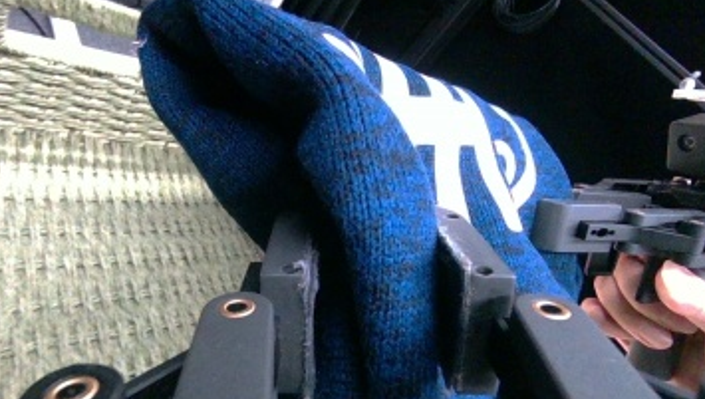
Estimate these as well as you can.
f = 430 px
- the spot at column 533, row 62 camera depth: 151.6 centimetres
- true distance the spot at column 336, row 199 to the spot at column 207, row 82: 4.4 centimetres
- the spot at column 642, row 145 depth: 128.8 centimetres
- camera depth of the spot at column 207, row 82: 9.8 centimetres
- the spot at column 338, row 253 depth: 9.1 centimetres
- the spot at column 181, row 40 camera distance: 9.3 centimetres
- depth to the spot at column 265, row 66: 8.5 centimetres
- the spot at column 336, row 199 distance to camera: 8.1 centimetres
